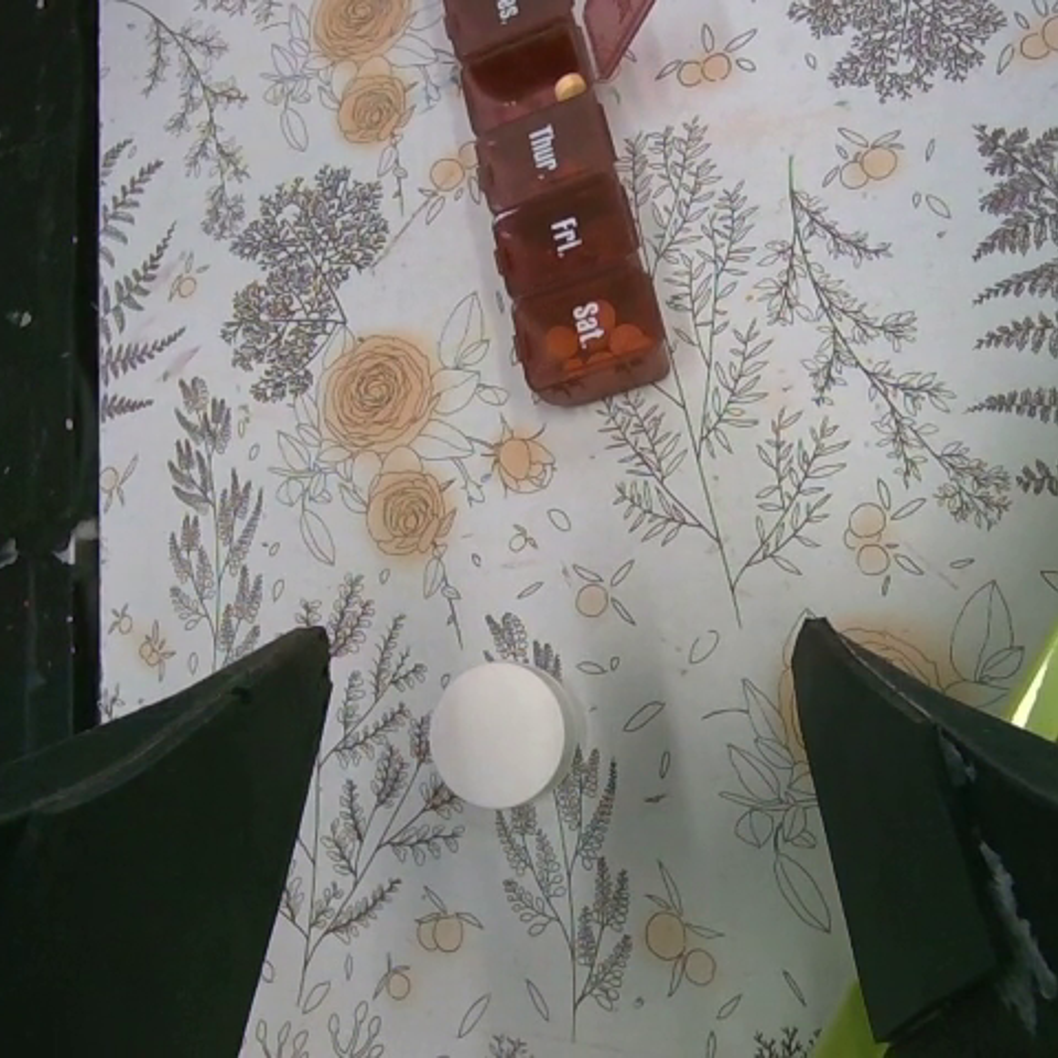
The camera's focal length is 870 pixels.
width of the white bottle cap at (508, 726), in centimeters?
roughly 3.9 cm

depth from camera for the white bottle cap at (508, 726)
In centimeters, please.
23.0 cm.

